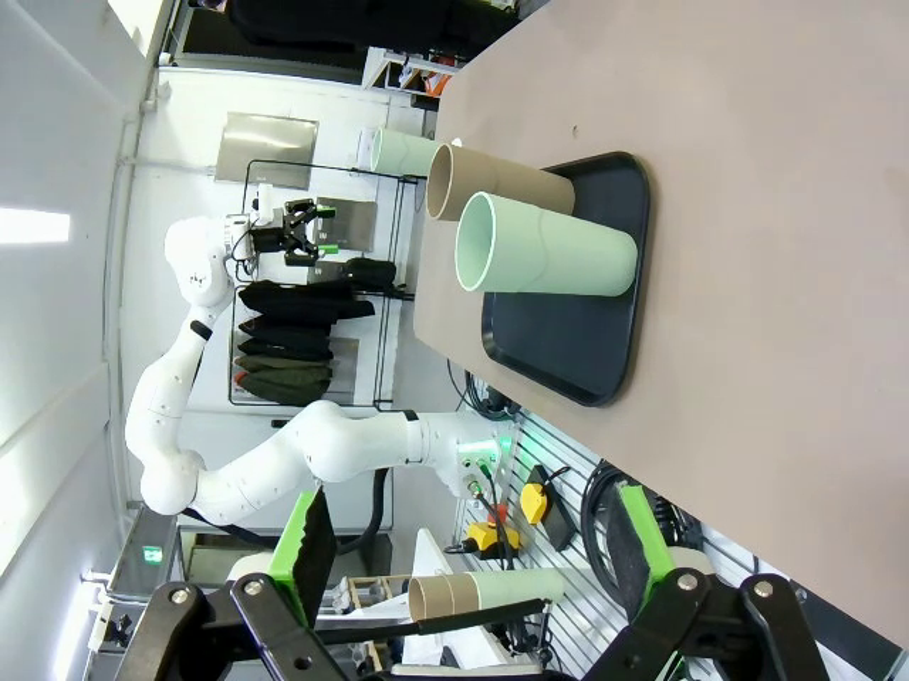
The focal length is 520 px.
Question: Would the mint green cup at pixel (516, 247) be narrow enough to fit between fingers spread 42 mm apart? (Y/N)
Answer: N.

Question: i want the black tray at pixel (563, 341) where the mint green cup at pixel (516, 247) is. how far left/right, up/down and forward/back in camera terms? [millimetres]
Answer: Left by 74 mm, up by 71 mm, back by 184 mm.

